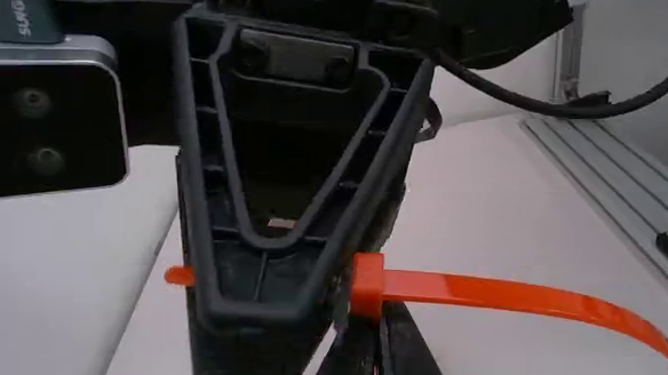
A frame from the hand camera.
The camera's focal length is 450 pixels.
1. How far the fingers are from the strap at pixel (x=378, y=286)? (Unit: cm) Tell me briefly.
About 1.9 cm.
